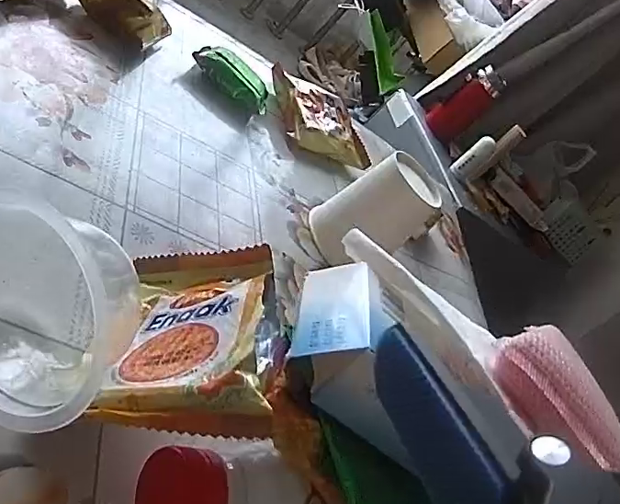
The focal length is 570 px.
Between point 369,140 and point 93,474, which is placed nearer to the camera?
point 93,474

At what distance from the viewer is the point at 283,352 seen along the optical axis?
21.3cm

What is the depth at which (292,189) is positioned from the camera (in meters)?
0.453

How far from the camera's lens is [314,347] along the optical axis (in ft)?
0.687

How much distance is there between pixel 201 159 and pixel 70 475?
0.807ft

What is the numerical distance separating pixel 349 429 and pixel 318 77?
1.931 metres

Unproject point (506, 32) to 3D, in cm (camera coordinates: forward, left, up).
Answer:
(113.0, -45.8, 45.0)

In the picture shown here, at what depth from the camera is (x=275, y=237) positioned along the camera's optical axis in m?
0.396

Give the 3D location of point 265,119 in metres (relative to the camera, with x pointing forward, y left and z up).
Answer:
(0.492, 0.037, 0.117)

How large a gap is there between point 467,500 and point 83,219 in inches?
9.81

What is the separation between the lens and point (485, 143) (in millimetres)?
1071

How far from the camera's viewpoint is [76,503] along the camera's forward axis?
0.639 ft

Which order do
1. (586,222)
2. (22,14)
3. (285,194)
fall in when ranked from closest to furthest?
(22,14)
(285,194)
(586,222)

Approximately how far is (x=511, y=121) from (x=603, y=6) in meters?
0.367

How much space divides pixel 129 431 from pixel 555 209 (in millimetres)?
1272

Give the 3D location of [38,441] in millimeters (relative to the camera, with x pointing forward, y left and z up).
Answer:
(197, 102, -78)

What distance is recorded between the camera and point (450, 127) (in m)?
1.163

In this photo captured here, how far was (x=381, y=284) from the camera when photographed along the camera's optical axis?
25.5 cm

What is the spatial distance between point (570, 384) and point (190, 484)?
0.158 meters

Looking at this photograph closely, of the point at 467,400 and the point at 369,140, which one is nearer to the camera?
the point at 467,400

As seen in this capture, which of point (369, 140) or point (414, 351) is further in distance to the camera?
point (369, 140)

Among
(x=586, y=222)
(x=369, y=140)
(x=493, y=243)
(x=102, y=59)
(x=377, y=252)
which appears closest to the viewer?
(x=377, y=252)

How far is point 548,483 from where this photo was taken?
73mm
